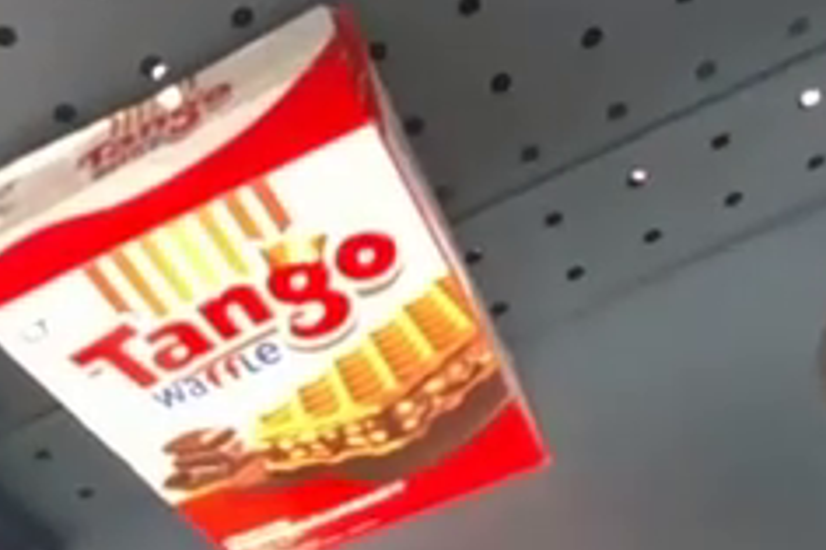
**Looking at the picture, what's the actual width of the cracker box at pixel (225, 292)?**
Roughly 3.9 inches

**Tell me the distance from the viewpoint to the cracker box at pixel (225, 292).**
Roughly 10.3 inches

